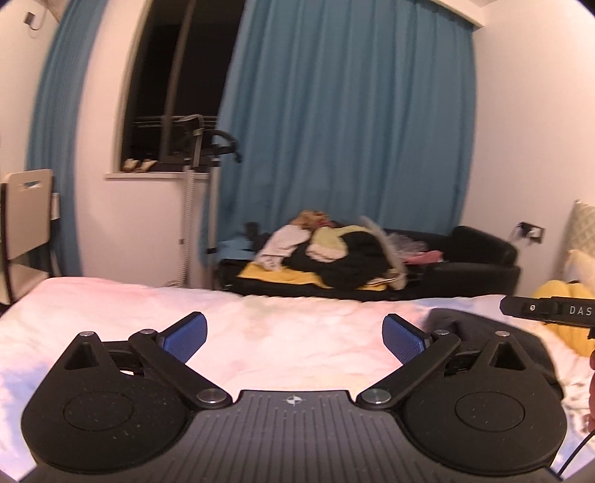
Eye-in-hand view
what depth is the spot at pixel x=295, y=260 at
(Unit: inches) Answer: 48.9 inches
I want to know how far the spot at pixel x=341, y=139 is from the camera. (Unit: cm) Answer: 151.9 centimeters
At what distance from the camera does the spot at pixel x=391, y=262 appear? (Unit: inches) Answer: 52.4 inches
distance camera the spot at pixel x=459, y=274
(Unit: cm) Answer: 105.3 centimeters
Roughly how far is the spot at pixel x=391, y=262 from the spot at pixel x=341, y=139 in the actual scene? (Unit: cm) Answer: 75.7 centimeters
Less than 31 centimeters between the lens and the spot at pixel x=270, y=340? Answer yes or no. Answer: no
